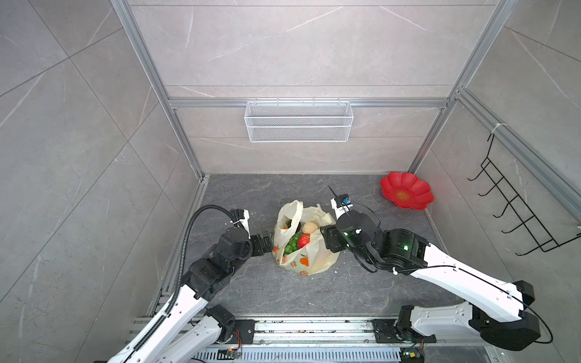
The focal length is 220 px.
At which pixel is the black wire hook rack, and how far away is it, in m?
(516, 204), 0.684 m
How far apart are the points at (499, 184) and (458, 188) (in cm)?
19.8
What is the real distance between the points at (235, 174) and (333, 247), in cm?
83.5
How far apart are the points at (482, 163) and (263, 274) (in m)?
0.916
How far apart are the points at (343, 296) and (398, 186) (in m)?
0.667
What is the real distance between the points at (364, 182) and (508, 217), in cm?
58.9
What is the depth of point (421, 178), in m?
1.170
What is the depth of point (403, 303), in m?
0.818
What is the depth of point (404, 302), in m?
0.818
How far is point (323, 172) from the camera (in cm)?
124.5
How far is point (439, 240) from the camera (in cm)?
103.8
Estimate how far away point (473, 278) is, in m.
0.411
